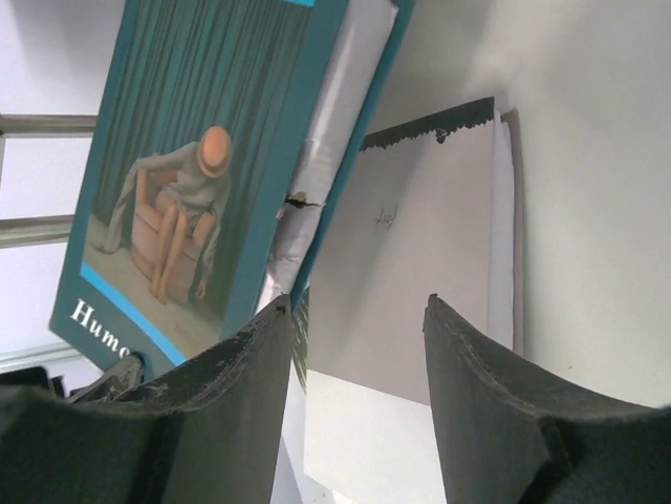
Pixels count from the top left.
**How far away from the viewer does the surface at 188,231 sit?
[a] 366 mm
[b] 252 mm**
[b]

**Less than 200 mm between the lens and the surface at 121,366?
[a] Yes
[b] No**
[b]

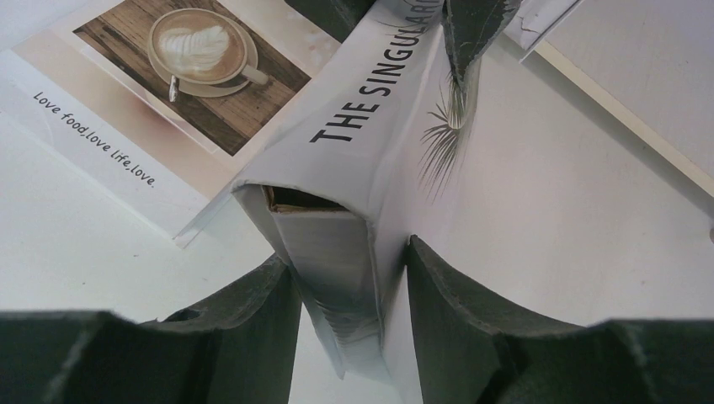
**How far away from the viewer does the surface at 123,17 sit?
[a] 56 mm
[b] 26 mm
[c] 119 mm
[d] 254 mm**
[d]

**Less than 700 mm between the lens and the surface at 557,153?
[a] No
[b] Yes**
[b]

